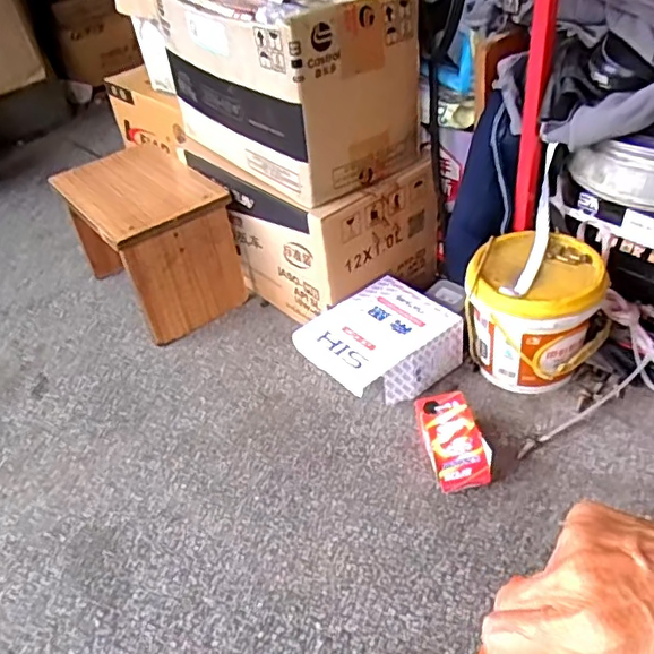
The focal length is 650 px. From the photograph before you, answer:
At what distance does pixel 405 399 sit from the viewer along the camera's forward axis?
908mm

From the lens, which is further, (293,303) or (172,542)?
(293,303)

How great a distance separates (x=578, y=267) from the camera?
849 millimetres

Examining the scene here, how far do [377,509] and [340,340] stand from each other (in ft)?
0.78

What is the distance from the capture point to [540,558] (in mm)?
722

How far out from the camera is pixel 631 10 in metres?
0.77

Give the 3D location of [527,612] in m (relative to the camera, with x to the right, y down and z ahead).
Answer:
(0.085, 0.121, 0.274)

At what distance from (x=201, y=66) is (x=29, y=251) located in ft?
2.10

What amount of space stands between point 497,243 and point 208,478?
1.679 feet

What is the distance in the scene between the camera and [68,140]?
1751 mm

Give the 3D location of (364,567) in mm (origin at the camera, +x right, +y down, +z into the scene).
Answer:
(43, 274, 736)

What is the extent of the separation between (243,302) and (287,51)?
0.49 meters

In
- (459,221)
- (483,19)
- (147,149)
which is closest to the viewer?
(483,19)

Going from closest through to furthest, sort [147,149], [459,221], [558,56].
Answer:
[558,56], [459,221], [147,149]

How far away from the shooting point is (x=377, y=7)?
80.0cm

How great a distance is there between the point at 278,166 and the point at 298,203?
5.7cm

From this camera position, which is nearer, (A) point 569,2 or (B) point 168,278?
(A) point 569,2

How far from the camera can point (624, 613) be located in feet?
0.84

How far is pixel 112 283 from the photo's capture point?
1.21 m

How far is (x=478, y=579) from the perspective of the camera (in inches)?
28.09

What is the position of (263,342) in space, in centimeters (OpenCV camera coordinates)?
(-10.4, 2.5, 105.2)

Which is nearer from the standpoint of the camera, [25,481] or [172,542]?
[172,542]

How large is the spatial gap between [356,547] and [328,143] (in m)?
0.51
